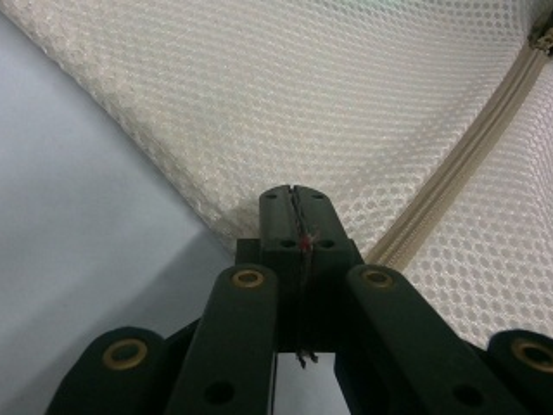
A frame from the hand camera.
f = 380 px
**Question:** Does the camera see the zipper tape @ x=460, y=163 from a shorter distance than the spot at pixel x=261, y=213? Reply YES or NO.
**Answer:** NO

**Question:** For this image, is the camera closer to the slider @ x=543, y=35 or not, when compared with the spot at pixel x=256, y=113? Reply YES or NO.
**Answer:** NO

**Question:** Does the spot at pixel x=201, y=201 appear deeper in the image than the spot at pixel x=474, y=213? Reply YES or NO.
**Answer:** NO

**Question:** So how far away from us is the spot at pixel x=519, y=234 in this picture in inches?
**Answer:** 5.3

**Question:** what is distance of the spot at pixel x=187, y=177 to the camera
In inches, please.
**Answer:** 4.2

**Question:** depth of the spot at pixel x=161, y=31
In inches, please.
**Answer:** 4.8

